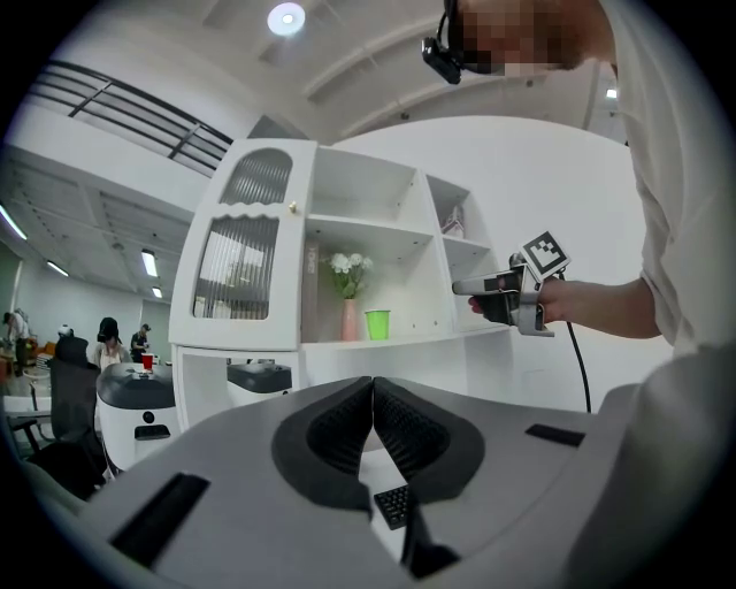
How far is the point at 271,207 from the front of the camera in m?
0.38

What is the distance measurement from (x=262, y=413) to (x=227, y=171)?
2.057ft

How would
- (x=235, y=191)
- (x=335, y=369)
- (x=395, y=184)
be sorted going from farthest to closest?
(x=335, y=369)
(x=395, y=184)
(x=235, y=191)

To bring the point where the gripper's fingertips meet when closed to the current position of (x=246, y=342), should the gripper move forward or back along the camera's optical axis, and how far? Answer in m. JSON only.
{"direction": "forward", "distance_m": 0.188}

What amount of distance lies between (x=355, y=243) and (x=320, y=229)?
128mm

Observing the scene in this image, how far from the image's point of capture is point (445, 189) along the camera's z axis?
0.67 m

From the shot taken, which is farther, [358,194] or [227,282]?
[358,194]

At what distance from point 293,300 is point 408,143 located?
1.72m

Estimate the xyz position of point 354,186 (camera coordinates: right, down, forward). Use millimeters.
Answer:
(-64, -452, 678)

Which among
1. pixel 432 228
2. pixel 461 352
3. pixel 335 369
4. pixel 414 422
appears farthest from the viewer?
pixel 335 369

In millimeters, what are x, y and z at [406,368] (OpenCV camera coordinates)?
(203, 426, 903)

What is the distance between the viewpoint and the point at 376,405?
0.10m

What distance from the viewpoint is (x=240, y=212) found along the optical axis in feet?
1.16

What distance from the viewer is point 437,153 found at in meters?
1.06

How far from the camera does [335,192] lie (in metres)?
0.70

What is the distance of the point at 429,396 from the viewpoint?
7.9cm

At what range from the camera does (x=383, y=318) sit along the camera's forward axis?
456mm

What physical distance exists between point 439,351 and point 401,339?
521 mm

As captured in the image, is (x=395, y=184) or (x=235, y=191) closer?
(x=235, y=191)

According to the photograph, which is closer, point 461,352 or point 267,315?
point 267,315

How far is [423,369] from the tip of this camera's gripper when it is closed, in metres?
0.86

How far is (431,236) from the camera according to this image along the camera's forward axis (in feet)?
1.73

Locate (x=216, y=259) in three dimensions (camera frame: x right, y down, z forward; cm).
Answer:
(-35.4, -7.5, 32.3)

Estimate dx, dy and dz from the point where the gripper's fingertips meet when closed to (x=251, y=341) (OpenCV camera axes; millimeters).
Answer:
(-245, 45, 191)

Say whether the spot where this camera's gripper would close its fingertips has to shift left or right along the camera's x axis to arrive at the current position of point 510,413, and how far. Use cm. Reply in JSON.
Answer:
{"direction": "right", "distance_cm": 5.1}

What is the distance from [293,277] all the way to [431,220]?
1.525 ft

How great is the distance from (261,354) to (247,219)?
1.061ft
